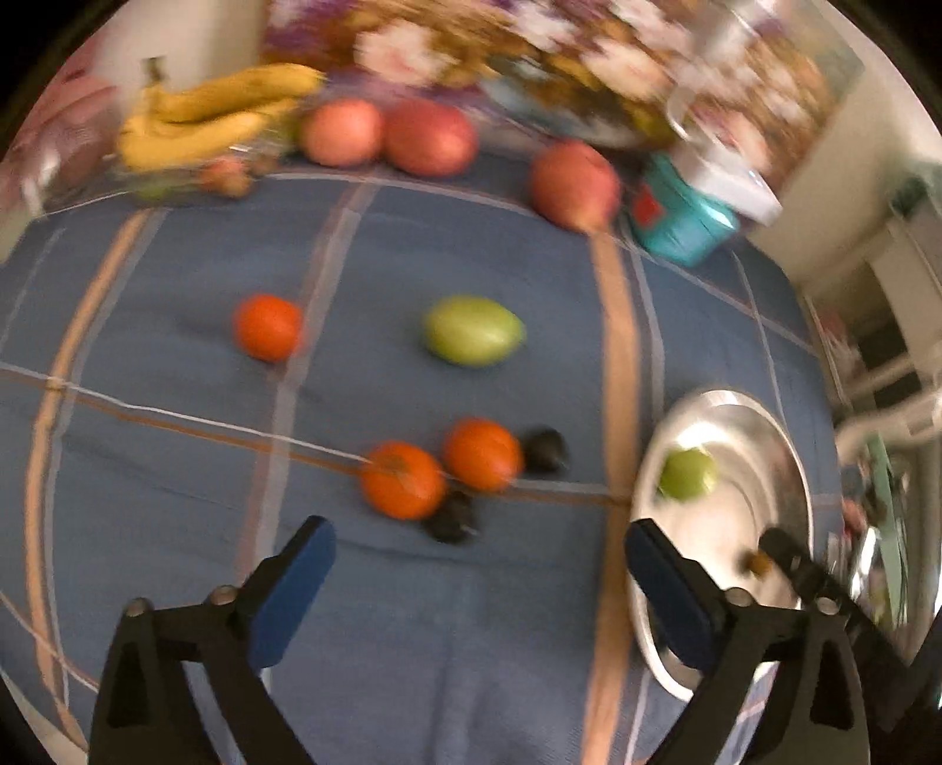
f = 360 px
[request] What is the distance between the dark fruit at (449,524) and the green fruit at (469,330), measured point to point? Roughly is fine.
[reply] 10 centimetres
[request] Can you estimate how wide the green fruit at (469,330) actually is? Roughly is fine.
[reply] 4 centimetres
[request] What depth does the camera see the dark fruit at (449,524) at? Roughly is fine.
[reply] 17 centimetres
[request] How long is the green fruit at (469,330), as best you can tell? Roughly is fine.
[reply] 6 centimetres
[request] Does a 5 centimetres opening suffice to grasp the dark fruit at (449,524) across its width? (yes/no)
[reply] yes
